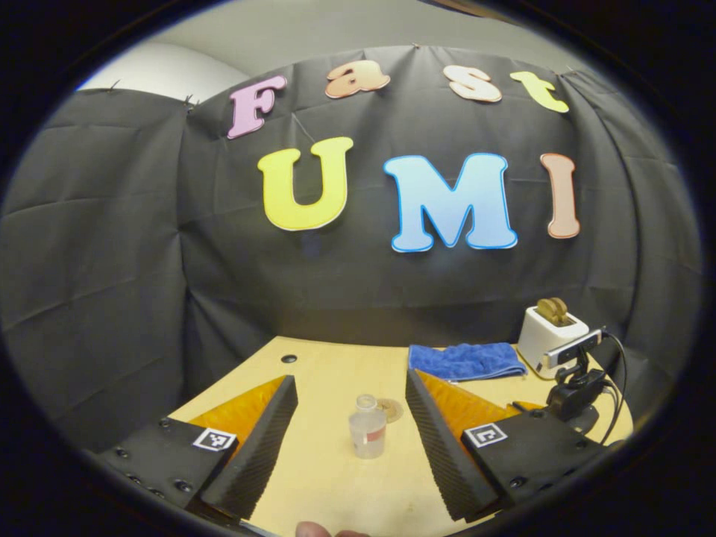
What's the camera's distance to the round wooden coaster (cm)? Not visible? Then just say "can't see it".
about 48.8 cm

The spot at column 369, row 201 to the spot at column 316, row 179, how far (cm)?
about 19.9 cm

